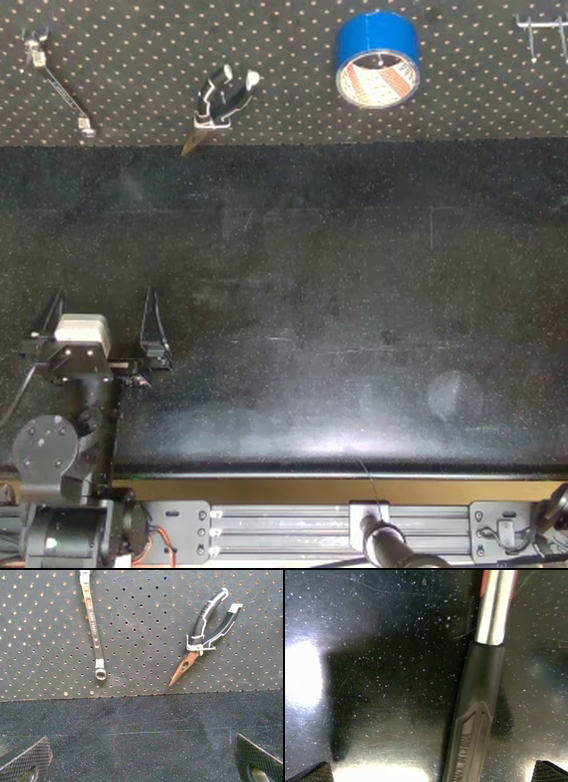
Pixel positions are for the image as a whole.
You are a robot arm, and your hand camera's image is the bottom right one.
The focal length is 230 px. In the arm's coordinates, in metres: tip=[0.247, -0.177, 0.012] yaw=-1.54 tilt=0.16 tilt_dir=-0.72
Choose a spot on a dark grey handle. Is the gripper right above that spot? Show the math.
Dark grey handle: at (470, 742)
Where the gripper would land: (431, 752)
Offset right in the picture ≈ 0.015 m
Offset up in the picture ≈ 0.011 m
Picture right, in the arm's axes = (cos(yaw), sin(yaw)) = (cos(-1.54), sin(-1.54)) = (0.031, -1.000)
Picture up, in the arm's axes = (-sin(yaw), cos(yaw)) = (1.000, 0.031)
Move = offset right × picture right + offset up × picture up = 0.015 × (0.031, -1.000) + 0.011 × (1.000, 0.031) = (0.011, -0.015) m
Target = tip + move = (0.247, -0.177) + (0.011, -0.015) = (0.258, -0.192) m
Length of the move = √(0.011² + (-0.015)²) = 0.019 m
Lined up (within 0.02 m)? 0.019 < 0.02, so yes
